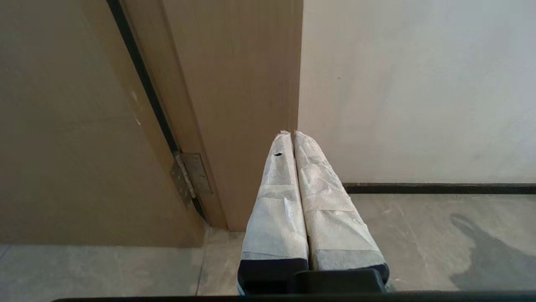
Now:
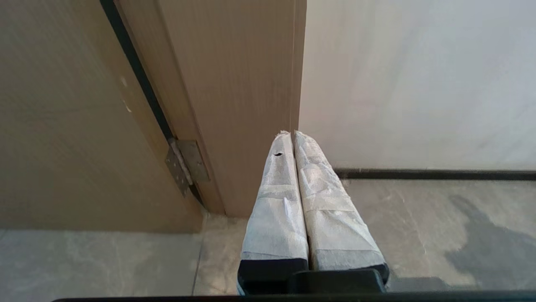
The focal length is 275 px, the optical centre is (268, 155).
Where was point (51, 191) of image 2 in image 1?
[58, 204]
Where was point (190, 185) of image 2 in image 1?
[193, 198]
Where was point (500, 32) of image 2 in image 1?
[482, 51]
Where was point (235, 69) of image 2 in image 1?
[238, 85]
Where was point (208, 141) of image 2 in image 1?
[211, 154]
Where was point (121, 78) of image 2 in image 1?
[132, 93]
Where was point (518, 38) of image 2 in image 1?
[499, 57]
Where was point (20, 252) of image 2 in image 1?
[22, 268]
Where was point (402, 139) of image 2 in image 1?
[398, 152]
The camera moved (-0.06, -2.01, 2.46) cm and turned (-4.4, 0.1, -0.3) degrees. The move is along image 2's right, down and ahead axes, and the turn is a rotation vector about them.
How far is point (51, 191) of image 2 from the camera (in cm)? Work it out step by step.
In image 1: (58, 204)
Lens distortion: small
Corrected for the turn = (58, 204) rotated by (4.4, -0.1, 0.3) degrees = (59, 181)
Shift in y = 181 − 191 = -10 px
Pixels from centre = 181 − 155 = 26 px
Depth = (focal length × move down − pixels from centre × move ahead) ÷ shift = (275 × (-2.01) − 26 × 2.46) ÷ (-10) = (-552.75 − 63.96) ÷ (-10) = -616.71 ÷ (-10) = 61.7 cm
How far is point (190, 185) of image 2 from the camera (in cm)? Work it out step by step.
In image 1: (193, 198)
Lens distortion: small
Corrected for the turn = (193, 198) rotated by (4.4, -0.1, 0.3) degrees = (193, 176)
Shift in y = 176 − 185 = -9 px, too small to triangulate
Depth ≈ 69.8 cm
